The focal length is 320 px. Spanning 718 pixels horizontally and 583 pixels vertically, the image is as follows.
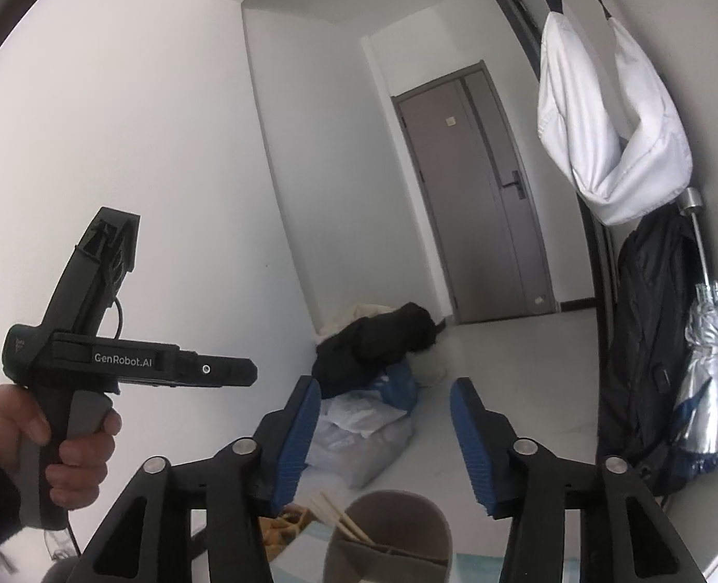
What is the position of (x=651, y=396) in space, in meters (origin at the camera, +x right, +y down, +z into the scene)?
(0.352, 0.127, 0.249)

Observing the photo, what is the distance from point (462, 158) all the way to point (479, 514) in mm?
2257

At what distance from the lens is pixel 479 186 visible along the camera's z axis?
216.8 centimetres

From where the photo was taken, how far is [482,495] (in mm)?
76

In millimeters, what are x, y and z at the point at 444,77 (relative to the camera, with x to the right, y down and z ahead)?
(629, -1689, 2035)

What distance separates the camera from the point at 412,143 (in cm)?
237.8

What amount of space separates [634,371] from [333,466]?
1045 mm

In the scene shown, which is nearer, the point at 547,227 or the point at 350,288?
the point at 350,288

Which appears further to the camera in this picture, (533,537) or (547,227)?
(547,227)

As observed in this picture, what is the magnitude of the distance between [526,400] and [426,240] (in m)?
1.572

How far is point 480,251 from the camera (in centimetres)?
230.6

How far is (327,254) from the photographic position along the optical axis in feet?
5.186

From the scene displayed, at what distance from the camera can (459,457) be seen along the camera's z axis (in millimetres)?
994

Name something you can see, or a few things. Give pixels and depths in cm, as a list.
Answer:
- grey door (482, 190): 216.4 cm
- white bag (584, 127): 27.3 cm
- holder (388, 553): 18.4 cm

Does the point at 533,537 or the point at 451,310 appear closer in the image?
the point at 533,537

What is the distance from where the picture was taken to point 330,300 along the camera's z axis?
1.548 m

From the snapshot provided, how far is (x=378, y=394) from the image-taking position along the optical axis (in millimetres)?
1333

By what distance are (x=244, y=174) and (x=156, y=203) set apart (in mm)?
415
